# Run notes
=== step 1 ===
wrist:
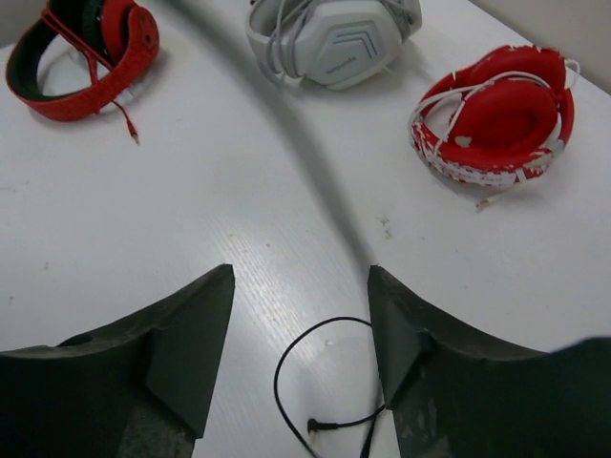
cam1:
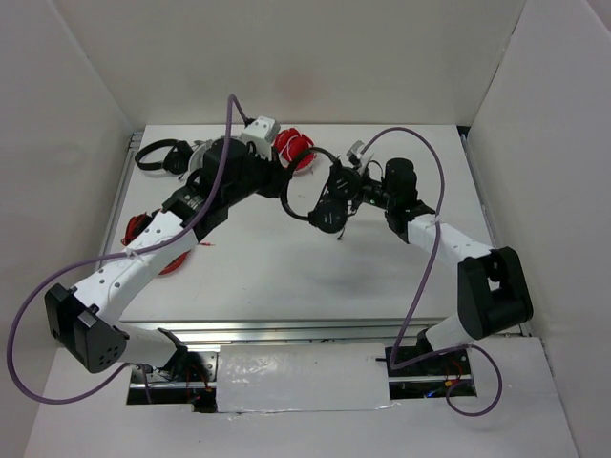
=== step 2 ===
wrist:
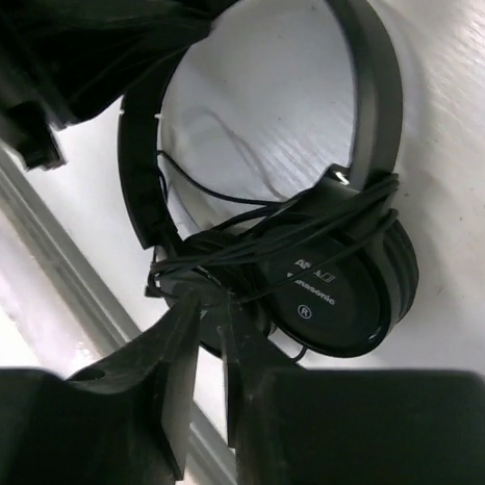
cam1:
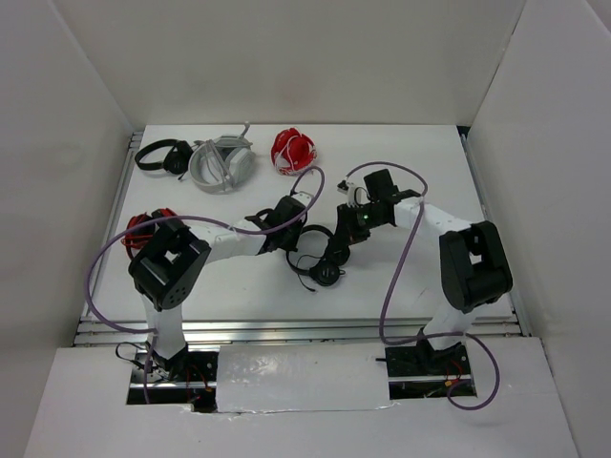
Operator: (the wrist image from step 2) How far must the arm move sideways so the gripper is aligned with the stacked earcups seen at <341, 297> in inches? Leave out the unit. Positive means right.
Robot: 1.9
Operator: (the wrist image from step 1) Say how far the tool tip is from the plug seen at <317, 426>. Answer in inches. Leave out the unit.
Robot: 7.5
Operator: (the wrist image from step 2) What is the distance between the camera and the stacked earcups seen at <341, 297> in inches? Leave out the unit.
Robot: 5.9
